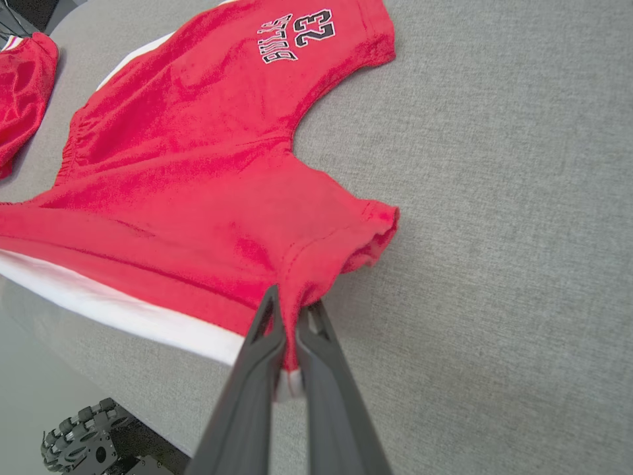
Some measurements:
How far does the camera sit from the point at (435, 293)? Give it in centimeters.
around 18 centimeters
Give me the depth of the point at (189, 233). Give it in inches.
around 8 inches
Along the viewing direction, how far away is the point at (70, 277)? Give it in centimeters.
around 18 centimeters
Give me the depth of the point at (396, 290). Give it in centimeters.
around 18 centimeters
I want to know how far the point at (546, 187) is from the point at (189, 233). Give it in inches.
around 8 inches
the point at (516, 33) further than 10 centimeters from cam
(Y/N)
Y
